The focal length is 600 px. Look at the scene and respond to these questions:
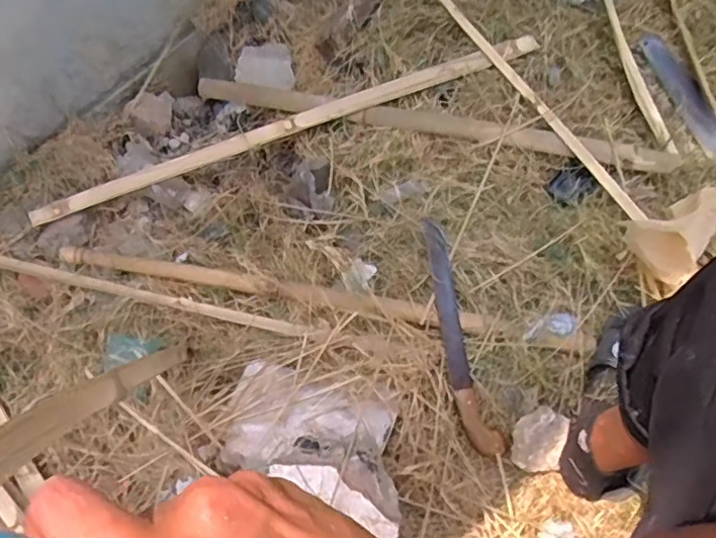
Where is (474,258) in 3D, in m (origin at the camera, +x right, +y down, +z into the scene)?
(0.168, -0.015, 0.862)

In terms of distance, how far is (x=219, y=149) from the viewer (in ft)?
3.09

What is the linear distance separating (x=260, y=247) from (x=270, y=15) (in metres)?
0.46

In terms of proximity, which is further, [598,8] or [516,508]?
[598,8]

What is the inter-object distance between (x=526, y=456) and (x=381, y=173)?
44.2 cm

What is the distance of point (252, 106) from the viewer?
1.00 meters

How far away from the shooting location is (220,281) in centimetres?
86.0

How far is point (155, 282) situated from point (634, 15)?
927 mm

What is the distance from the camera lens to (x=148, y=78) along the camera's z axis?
40.62 inches

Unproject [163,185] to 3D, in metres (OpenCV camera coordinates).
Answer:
(-0.308, -0.132, 0.947)

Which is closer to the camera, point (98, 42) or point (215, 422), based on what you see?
point (215, 422)

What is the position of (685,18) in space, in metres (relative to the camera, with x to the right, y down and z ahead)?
(0.586, -0.448, 1.074)

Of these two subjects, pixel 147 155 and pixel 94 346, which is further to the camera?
pixel 147 155

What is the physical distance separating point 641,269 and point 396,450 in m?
0.40

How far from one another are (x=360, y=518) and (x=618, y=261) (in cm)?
49.2

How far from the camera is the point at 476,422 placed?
77.5cm

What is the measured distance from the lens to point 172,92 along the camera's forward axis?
1.10 m

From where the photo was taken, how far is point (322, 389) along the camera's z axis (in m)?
0.75

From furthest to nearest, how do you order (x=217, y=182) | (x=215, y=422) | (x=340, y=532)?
(x=217, y=182)
(x=215, y=422)
(x=340, y=532)

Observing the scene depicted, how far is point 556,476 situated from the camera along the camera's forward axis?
2.513ft

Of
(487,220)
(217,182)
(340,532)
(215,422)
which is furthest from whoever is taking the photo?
(217,182)

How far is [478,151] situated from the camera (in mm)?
904

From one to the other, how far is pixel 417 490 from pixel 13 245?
27.24 inches
